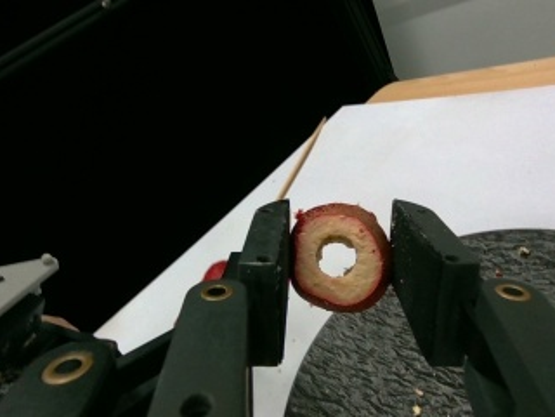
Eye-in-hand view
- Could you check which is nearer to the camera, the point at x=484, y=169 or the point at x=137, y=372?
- Closer: the point at x=137, y=372
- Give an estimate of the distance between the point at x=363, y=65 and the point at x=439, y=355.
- 1588mm
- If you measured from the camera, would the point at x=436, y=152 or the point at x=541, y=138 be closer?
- The point at x=541, y=138 is closest.
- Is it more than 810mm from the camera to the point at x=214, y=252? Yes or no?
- No.
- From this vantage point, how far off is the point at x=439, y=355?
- Its depth is about 74mm.
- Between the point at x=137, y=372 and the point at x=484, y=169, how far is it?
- Looks like 307mm.
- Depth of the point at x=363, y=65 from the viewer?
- 1505mm from the camera.
